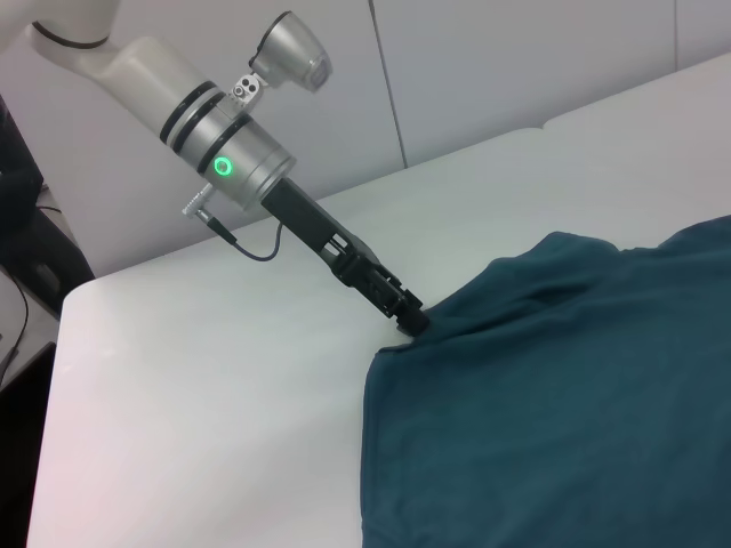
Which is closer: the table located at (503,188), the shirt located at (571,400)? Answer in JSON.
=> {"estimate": "shirt"}
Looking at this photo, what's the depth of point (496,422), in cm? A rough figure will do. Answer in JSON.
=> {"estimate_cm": 44}
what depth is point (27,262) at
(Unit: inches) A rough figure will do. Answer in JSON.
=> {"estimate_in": 65}
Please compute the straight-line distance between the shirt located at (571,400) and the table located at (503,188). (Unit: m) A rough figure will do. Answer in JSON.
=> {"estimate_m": 0.34}
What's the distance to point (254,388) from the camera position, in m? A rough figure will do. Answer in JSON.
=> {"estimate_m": 0.54}
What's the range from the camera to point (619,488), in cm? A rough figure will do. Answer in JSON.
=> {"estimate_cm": 38}
